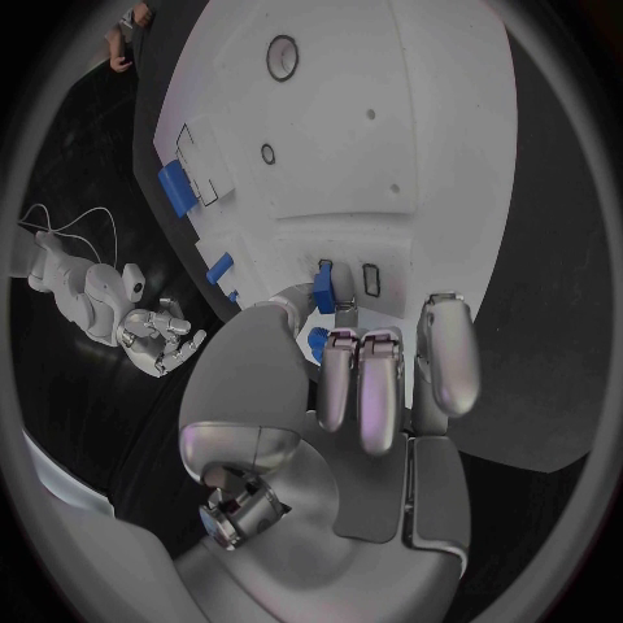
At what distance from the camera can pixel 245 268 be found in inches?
8.37

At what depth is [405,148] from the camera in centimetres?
6.1

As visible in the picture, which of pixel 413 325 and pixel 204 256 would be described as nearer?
pixel 413 325

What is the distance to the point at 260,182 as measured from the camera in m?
0.119

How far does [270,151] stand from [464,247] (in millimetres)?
128

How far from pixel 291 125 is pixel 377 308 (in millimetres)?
118

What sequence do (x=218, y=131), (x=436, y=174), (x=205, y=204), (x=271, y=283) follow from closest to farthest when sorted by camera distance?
(x=436, y=174) < (x=218, y=131) < (x=205, y=204) < (x=271, y=283)

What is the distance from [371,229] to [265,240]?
0.113 m

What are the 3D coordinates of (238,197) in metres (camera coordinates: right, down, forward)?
(-0.076, -0.093, 0.154)

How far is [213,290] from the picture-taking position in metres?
0.450

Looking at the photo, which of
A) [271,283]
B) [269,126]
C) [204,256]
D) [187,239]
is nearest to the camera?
[269,126]

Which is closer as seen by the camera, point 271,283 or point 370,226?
point 370,226

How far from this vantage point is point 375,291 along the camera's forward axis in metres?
0.124

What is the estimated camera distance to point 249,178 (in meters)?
0.131

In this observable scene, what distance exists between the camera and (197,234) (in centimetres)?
26.2

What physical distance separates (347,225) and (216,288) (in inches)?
16.70

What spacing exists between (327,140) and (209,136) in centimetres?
11.9

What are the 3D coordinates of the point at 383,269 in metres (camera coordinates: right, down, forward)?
(0.045, -0.023, 0.109)

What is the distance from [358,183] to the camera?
0.275ft

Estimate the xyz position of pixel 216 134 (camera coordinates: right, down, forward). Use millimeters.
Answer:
(-87, -128, 112)

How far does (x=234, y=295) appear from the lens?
0.277m

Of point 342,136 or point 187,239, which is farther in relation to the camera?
point 187,239

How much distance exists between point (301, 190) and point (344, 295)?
6.6cm
